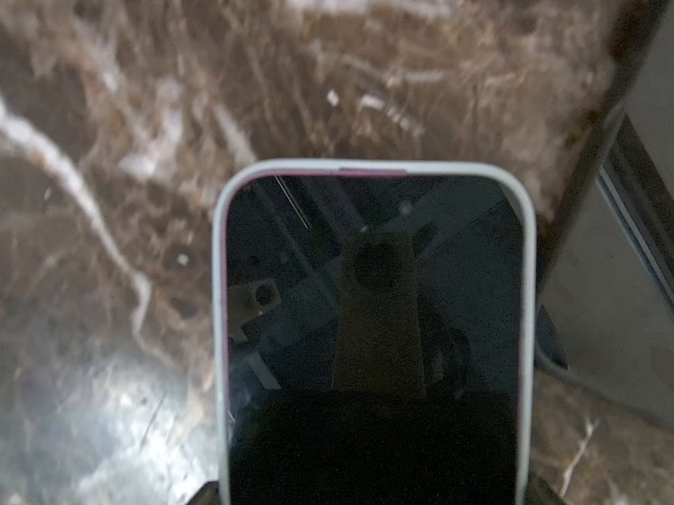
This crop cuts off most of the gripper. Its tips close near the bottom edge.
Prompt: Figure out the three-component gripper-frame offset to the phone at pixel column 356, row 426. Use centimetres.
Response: left by 0.3 centimeters, then up by 1.9 centimeters, then forward by 0.4 centimeters

